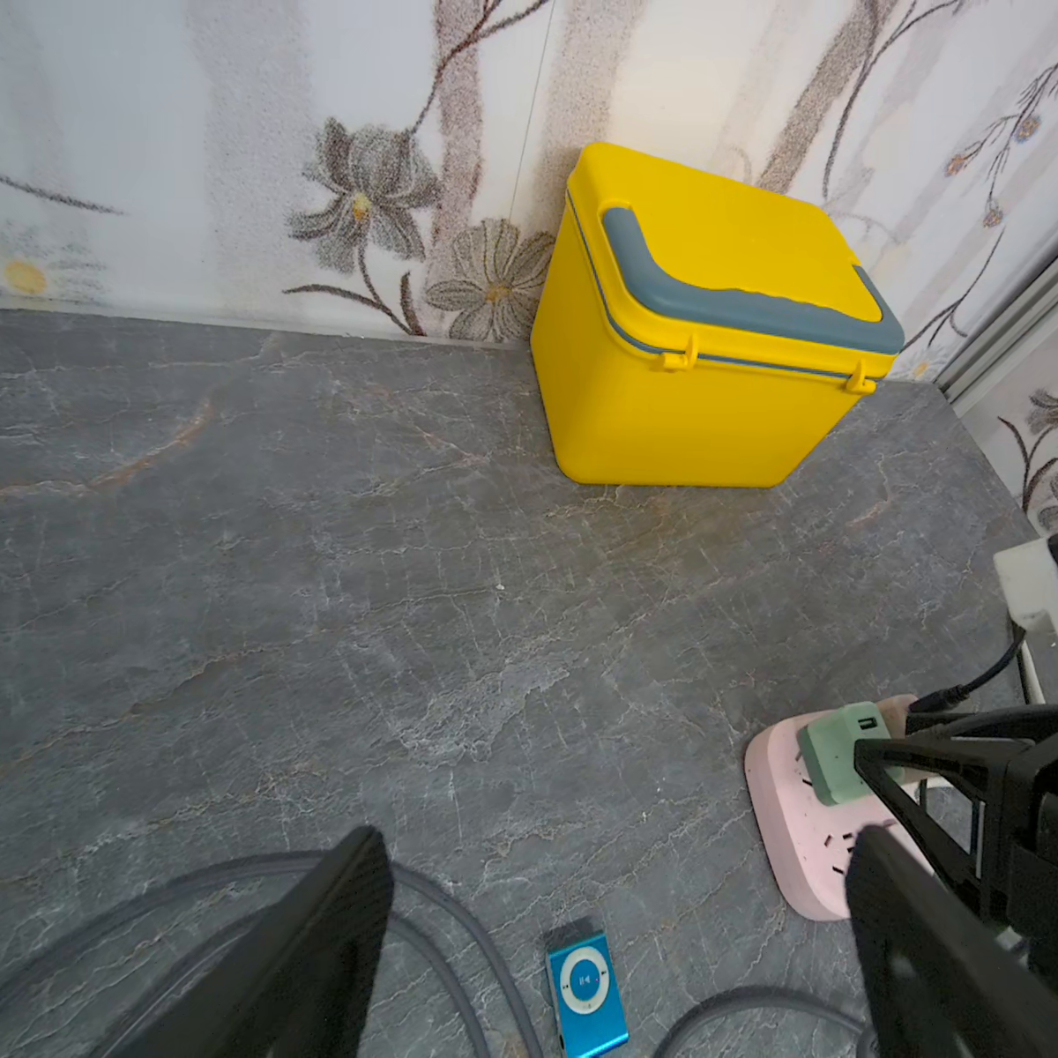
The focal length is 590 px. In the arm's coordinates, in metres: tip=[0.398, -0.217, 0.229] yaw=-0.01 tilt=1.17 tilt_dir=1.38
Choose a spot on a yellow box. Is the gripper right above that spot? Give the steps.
Yellow box: pixel (718, 332)
Spot straight below the gripper: (422, 955)
Offset right in the picture ~ 0.092 m
Offset up in the picture ~ 0.263 m
Picture right, in the arm's axes = (cos(yaw), sin(yaw)) = (cos(-0.01), sin(-0.01)) = (1.000, -0.010)
Picture up, in the arm's axes = (-sin(yaw), cos(yaw)) = (0.010, 1.000)
Move = offset right * picture right + offset up * picture up = 0.092 * (1.000, -0.010) + 0.263 * (0.010, 1.000) = (0.095, 0.262) m
Goal = tip + move = (0.398, -0.217) + (0.095, 0.262) = (0.493, 0.045) m
Distance to move = sqrt(0.095**2 + 0.262**2) = 0.279 m
Lined up (within 0.02 m)? 0.279 >= 0.02, so no
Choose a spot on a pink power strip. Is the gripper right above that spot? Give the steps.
Pink power strip: pixel (812, 831)
Spot straight below the gripper: (422, 955)
Offset right in the picture ~ 0.192 m
Offset up in the picture ~ 0.054 m
Picture right, in the arm's axes = (cos(yaw), sin(yaw)) = (cos(-0.01), sin(-0.01)) = (1.000, -0.010)
Picture up, in the arm's axes = (-sin(yaw), cos(yaw)) = (0.010, 1.000)
Move = offset right * picture right + offset up * picture up = 0.192 * (1.000, -0.010) + 0.054 * (0.010, 1.000) = (0.193, 0.052) m
Goal = tip + move = (0.398, -0.217) + (0.193, 0.052) = (0.591, -0.165) m
Distance to move = sqrt(0.193**2 + 0.052**2) = 0.200 m
Lined up (within 0.02 m)? 0.200 >= 0.02, so no
